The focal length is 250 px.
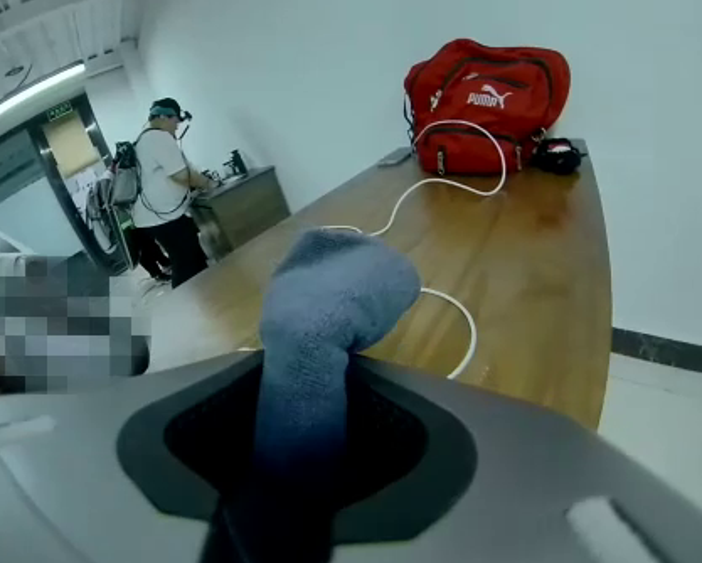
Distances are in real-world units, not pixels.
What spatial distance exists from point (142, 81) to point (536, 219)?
4.001 meters

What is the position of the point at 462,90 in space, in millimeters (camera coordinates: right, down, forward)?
(254, -389, 440)

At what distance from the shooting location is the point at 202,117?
1.595m

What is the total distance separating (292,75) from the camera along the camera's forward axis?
90.7cm

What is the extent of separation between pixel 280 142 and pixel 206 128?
3.365 ft

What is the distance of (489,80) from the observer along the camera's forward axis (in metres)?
0.409

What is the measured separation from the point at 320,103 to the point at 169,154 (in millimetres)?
887

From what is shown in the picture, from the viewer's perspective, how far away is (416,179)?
0.577 m

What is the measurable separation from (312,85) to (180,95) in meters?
1.760

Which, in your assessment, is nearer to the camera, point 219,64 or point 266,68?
point 266,68

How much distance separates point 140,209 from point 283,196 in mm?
906

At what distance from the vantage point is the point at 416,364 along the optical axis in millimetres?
224

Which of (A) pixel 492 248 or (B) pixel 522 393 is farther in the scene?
(A) pixel 492 248

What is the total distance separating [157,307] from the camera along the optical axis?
16.09 inches

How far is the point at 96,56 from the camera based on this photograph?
143.2 centimetres

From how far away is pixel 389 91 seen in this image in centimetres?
74.5

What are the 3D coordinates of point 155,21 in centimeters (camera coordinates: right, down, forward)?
(-170.4, -232.0, 113.2)

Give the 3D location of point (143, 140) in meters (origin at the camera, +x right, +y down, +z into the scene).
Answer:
(-1.126, -0.743, 0.974)

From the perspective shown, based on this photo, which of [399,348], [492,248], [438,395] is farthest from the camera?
[492,248]

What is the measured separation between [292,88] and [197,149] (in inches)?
64.41

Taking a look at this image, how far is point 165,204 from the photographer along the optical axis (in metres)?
1.160

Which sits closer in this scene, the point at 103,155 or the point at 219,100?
the point at 219,100

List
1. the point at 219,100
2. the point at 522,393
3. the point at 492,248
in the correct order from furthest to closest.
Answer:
the point at 219,100 > the point at 492,248 > the point at 522,393
